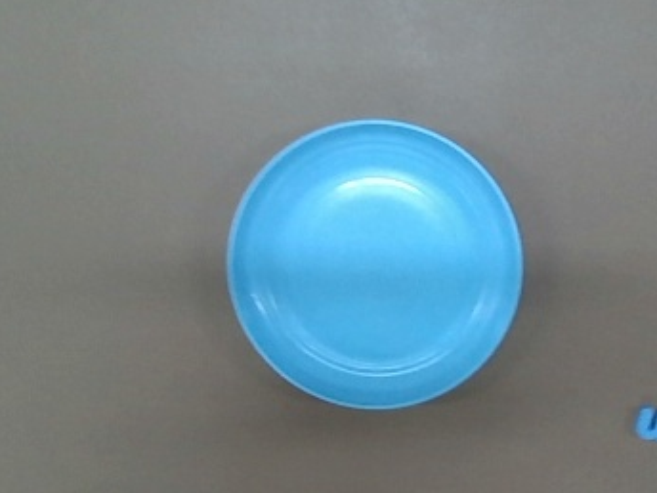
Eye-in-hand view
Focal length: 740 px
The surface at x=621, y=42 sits 48.4 cm from the camera.
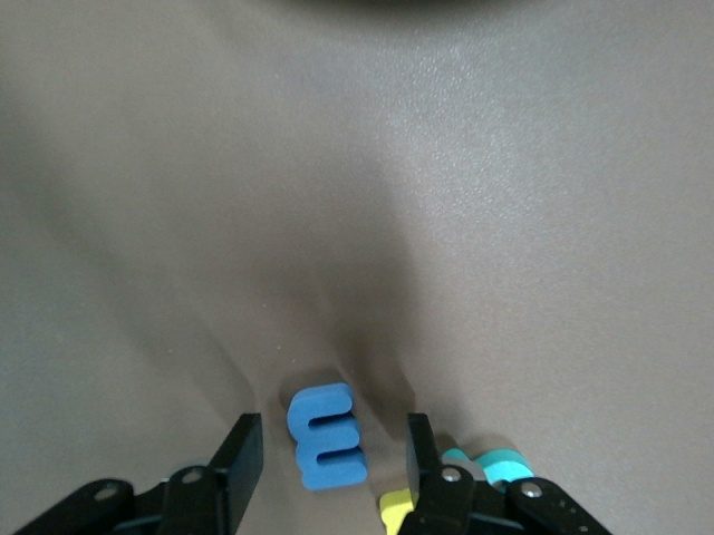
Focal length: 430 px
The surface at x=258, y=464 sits 15.4 cm from the camera.
